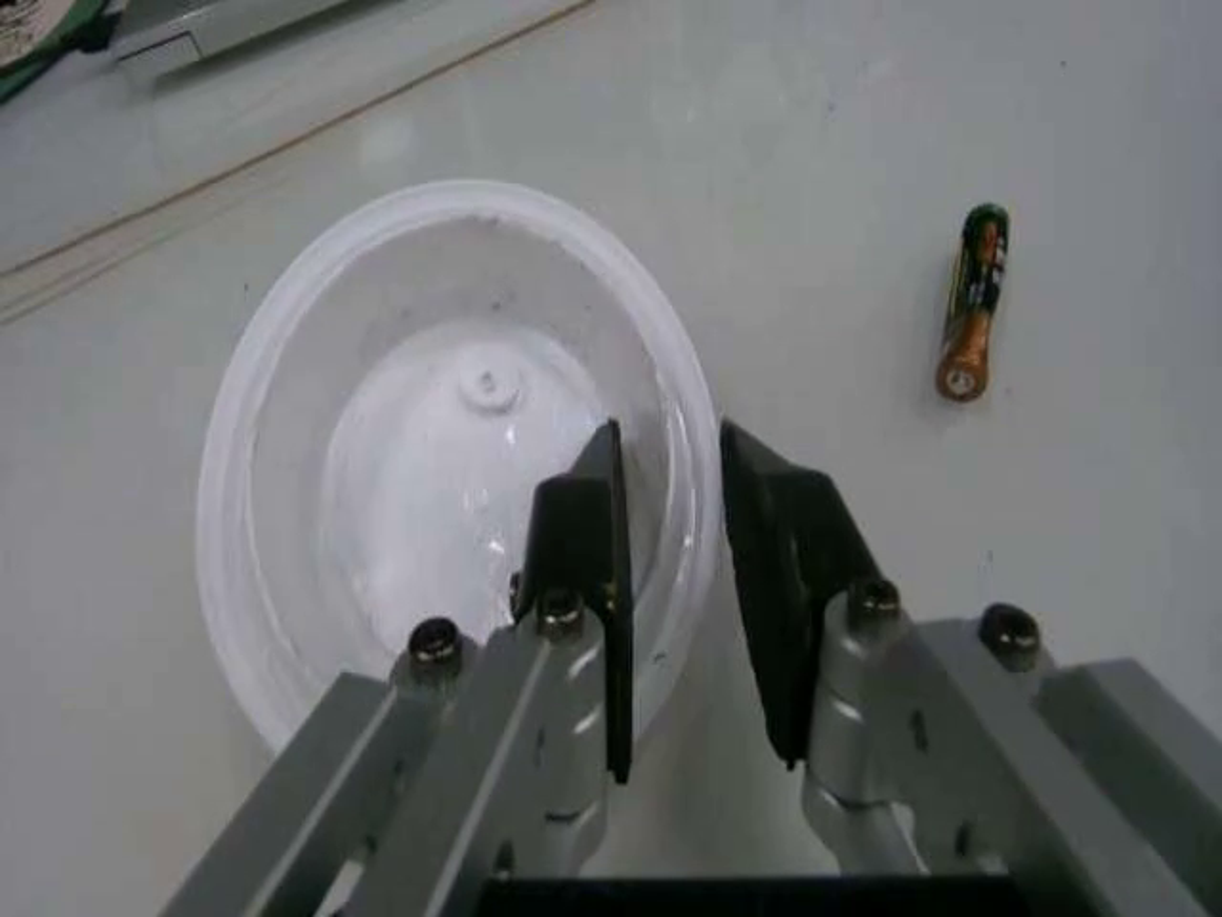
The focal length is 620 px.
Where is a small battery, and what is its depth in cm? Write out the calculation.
Pixel: (970, 306)
Edges: (958, 399), (989, 203)
Span in pixels = sqrt((989 - 958)^2 + (399 - 203)^2) = 198 px
True span: about 4.1 cm
Depth = focal length * true span / span in pixels = 620 * 4.1 / 198 = 12.8 cm
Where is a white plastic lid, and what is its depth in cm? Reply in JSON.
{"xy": [400, 440], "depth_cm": 15.9}
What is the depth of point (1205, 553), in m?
0.109
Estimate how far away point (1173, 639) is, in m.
0.103
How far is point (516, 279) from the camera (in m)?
0.161
